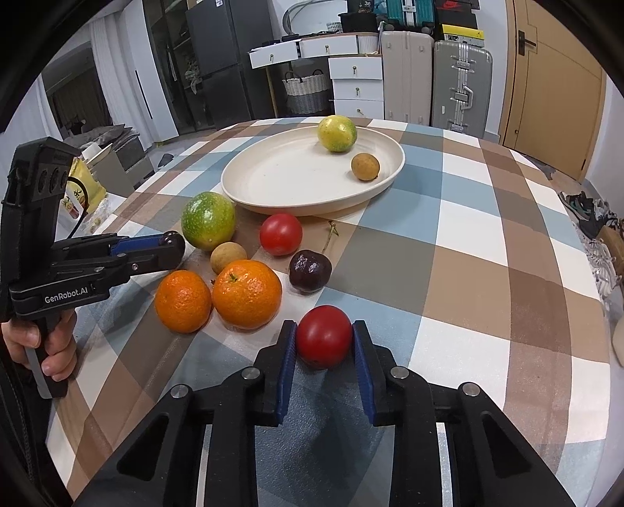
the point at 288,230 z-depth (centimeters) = 16.1
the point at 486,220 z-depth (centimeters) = 18.1
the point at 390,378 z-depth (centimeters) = 7.4
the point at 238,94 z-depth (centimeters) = 147.2
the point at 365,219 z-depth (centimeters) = 19.5
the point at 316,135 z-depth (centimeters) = 29.3
